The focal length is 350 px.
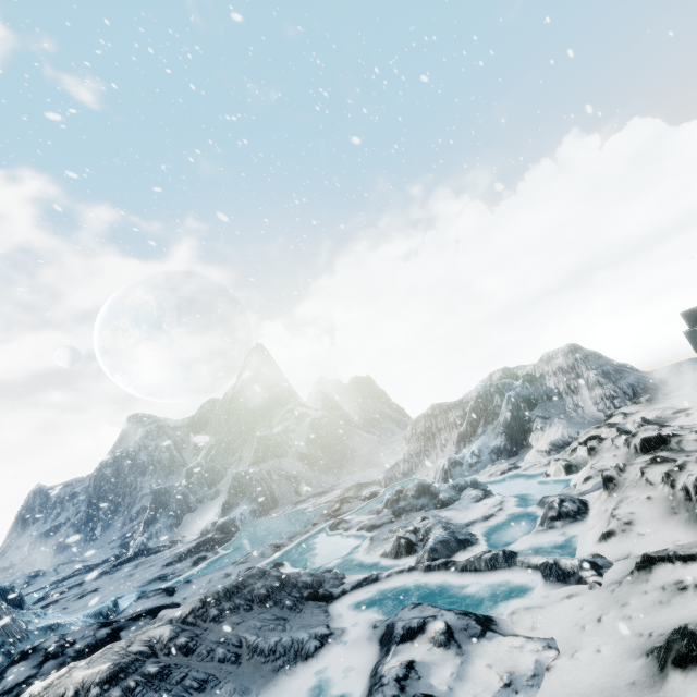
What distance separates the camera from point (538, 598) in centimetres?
701

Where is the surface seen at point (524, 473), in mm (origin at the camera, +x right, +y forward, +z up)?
(8785, 17406, -6228)

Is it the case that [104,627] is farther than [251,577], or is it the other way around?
[104,627]

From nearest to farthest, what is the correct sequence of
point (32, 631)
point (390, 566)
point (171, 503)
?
point (390, 566) → point (32, 631) → point (171, 503)

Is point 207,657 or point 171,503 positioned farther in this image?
point 171,503

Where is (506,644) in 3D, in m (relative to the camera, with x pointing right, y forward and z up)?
(2.61, 5.75, -4.88)

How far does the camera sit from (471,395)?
31969 mm

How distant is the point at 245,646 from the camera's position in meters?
8.21

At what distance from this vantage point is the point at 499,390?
88.1 feet

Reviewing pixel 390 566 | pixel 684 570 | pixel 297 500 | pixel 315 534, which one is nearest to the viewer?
pixel 684 570

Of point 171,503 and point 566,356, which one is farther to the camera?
point 171,503

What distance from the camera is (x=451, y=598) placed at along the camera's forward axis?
8.56 m

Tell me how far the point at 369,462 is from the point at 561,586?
45.2 meters

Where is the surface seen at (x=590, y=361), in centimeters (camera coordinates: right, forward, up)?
(1616, 2323, -83)

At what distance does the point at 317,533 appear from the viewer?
829 inches

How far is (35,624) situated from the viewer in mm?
15703

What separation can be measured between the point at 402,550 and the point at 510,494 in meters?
6.51

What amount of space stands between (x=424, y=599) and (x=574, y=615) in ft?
13.9

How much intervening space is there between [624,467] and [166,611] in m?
13.6

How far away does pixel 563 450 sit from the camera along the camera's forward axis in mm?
18641

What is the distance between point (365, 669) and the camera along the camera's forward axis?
6688 mm

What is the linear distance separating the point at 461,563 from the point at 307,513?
78.8ft

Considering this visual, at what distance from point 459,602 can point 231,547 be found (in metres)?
24.5
